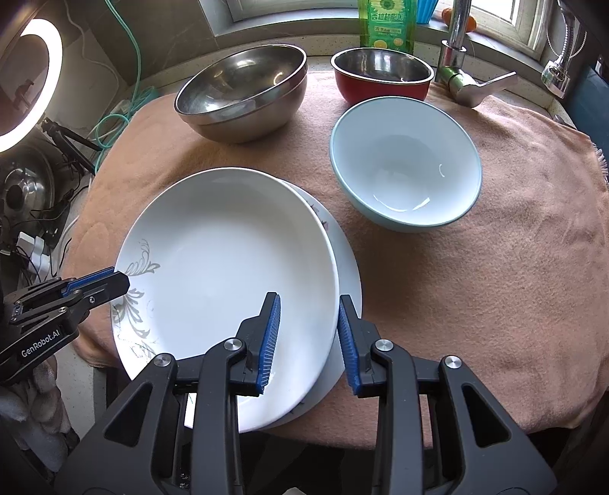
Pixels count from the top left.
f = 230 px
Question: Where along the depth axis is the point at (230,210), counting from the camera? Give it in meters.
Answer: approx. 0.167m

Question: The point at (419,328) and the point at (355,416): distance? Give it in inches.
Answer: approx. 3.2in

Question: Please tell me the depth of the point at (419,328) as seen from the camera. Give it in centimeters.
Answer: approx. 15.0cm

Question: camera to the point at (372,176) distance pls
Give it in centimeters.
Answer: approx. 17.7cm

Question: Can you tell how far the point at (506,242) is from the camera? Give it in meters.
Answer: approx. 0.159m

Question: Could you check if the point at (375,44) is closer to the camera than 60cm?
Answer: yes

